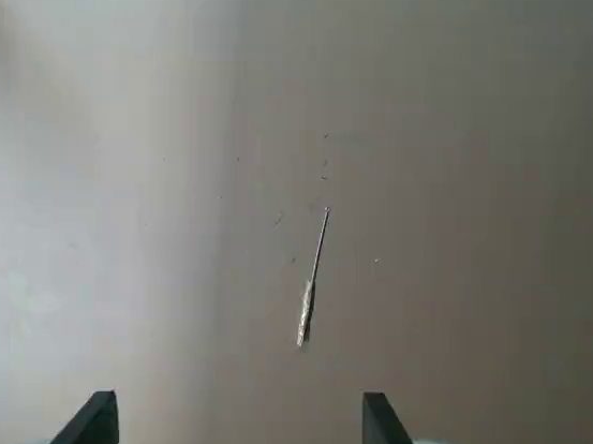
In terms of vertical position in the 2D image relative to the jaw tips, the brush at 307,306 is further up.
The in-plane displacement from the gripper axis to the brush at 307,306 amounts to 6.4 cm right and 7.1 cm down.
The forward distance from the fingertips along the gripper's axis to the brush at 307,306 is 42.2 cm.
